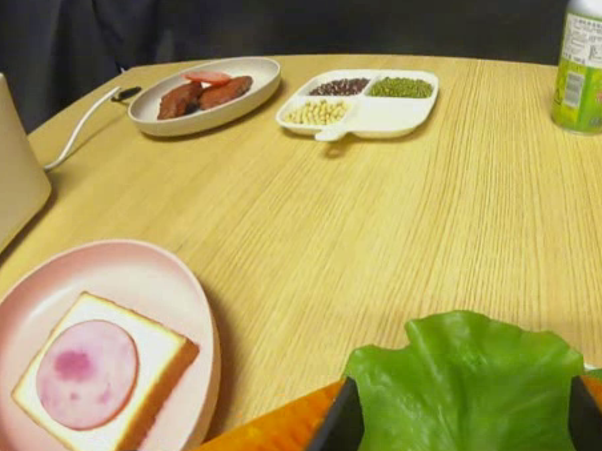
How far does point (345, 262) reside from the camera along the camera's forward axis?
11.23 inches

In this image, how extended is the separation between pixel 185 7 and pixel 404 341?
955 mm

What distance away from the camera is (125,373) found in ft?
0.731

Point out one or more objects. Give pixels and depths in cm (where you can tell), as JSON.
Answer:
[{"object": "pink plate", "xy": [17, 342]}, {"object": "oval dish", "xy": [256, 73], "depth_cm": 58.2}, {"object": "wooden table", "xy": [564, 248], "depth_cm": 24.1}, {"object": "divided white dish", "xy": [364, 120], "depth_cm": 40.6}]

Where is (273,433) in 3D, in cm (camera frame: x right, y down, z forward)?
(-1.3, 6.7, 11.4)

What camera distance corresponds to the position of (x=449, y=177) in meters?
0.325

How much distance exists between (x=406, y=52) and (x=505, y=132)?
395 mm

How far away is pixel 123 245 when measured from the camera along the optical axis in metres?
0.301

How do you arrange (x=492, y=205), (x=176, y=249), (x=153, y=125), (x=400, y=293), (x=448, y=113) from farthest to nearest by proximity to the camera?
(x=153, y=125) > (x=448, y=113) > (x=176, y=249) > (x=492, y=205) > (x=400, y=293)

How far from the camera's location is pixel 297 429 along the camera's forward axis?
0.116 m

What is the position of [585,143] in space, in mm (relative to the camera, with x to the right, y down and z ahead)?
(247, -87, 322)

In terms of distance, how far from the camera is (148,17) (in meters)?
0.944

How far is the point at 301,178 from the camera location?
0.370 meters

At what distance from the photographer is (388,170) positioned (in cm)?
35.3

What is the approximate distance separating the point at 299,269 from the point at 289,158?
5.92 inches

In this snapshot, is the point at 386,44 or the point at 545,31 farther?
the point at 386,44

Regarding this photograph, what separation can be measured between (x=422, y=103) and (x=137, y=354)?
1.158 ft

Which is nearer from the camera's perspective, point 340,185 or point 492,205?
point 492,205
